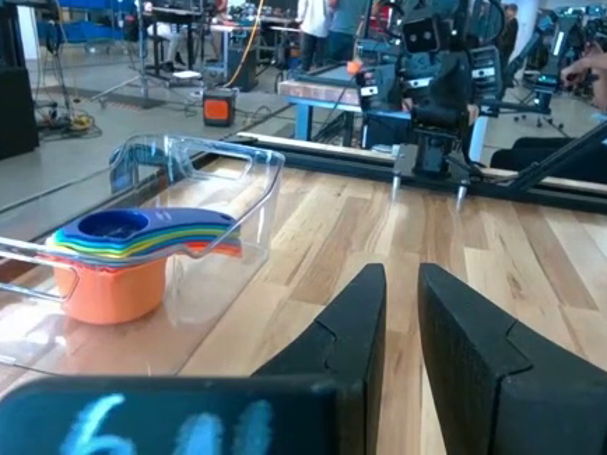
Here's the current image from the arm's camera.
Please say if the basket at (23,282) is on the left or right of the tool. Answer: Left.
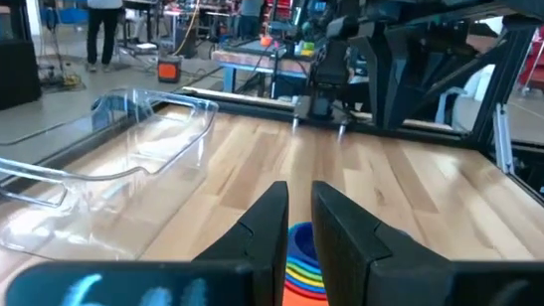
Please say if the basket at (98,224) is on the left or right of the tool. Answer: Left.
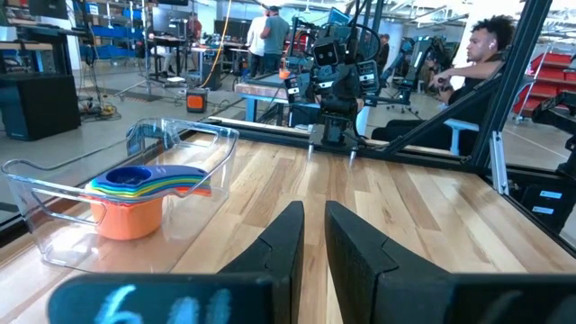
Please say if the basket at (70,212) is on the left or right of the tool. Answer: Left.
